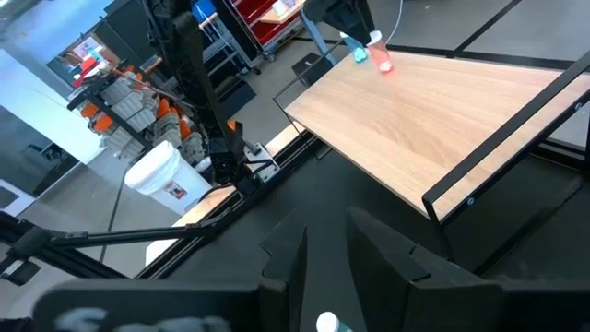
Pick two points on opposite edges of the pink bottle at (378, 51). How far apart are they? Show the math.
Actual span ≈ 6.7 cm
Edge pixels: (371, 32), (387, 72)
Span in pixels = √((387 - 371)² + (72 - 32)²) = 43 px
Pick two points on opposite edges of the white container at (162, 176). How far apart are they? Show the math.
Actual span ≈ 38.5 cm
Edge pixels: (151, 197), (186, 163)
Span in pixels = √((186 - 151)² + (197 - 163)²) = 49 px
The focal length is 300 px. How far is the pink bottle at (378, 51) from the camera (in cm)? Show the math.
Depth = focal length × actual span / span in pixels = 300 × 6.7 / 43 = 46.7 cm
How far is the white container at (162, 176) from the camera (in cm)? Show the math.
Depth = focal length × actual span / span in pixels = 300 × 38.5 / 49 = 235.7 cm
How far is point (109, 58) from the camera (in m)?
2.907
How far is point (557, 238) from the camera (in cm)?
32.5
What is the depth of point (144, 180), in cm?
225.5
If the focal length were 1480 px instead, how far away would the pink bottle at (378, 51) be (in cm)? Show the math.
Depth = focal length × actual span / span in pixels = 1480 × 6.7 / 43 = 230.6 cm
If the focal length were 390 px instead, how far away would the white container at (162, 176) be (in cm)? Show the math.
Depth = focal length × actual span / span in pixels = 390 × 38.5 / 49 = 306.4 cm
